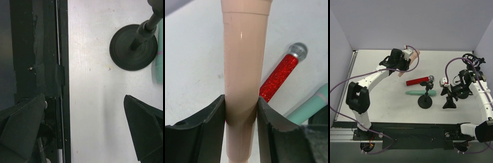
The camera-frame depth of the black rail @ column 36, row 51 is 15 inches.
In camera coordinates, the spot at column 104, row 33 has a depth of 13 inches.
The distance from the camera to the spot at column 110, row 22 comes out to 13 inches.
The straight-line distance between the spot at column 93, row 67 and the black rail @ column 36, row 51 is 7 inches.
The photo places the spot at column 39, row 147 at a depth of 10 inches.
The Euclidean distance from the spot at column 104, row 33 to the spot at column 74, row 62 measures 4 inches.
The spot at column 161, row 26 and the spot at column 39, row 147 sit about 14 inches from each other.
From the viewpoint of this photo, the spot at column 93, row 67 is 13 inches away.
